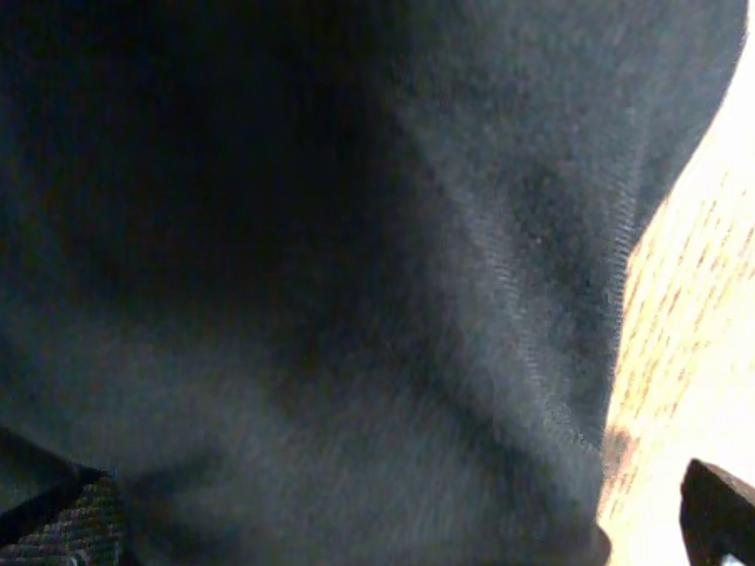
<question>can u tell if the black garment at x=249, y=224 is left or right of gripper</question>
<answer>left</answer>
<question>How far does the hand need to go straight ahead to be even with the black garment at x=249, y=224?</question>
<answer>1.3 cm</answer>
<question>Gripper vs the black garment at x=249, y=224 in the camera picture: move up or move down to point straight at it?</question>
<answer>up</answer>
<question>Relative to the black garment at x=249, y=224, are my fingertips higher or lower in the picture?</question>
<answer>lower</answer>
